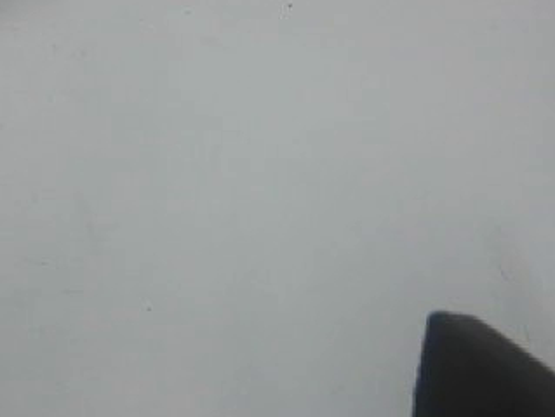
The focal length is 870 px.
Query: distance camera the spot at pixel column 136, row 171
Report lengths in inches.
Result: 17.9 in
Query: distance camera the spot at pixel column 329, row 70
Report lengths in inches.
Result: 20.4 in
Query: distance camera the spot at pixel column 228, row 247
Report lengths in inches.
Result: 17.0 in
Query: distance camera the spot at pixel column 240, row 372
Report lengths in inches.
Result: 15.3 in
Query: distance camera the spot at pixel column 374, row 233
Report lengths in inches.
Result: 17.5 in
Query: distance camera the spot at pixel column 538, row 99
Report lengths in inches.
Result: 20.4 in
